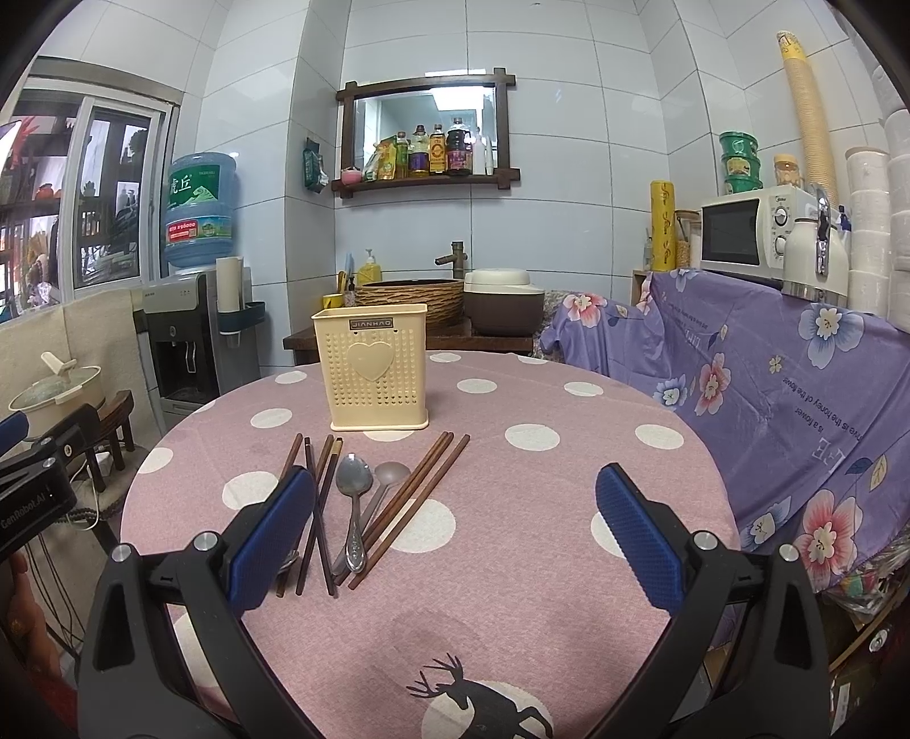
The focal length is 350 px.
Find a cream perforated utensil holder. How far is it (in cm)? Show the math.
Location: (373, 370)
Edge pixels: (322, 369), (425, 366)
Span in pixels = √((425 − 322)² + (369 − 366)²) = 103 px
Physical span ≈ 13.4 cm
Depth = focal length × physical span / span in pixels = 350 × 13.4 / 103 = 45.5 cm
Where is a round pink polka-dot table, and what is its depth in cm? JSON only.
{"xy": [512, 568], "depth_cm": 22.9}
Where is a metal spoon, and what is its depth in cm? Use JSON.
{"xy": [354, 491], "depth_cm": 31.8}
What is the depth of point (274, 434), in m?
0.44
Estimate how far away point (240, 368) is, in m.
1.05
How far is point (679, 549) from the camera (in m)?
0.06
